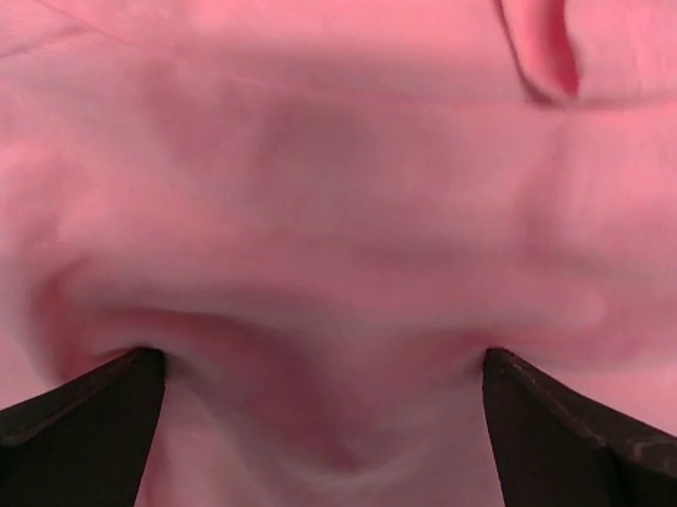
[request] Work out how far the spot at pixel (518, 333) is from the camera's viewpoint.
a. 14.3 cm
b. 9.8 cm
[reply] a. 14.3 cm
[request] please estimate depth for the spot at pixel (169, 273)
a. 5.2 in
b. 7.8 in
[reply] a. 5.2 in
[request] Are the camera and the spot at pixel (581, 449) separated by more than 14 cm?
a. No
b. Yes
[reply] a. No
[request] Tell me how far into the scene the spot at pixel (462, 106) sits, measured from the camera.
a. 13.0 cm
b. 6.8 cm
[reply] a. 13.0 cm
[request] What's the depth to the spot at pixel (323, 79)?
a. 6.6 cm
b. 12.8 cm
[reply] b. 12.8 cm
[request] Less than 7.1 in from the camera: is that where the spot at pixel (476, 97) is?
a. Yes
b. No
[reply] a. Yes
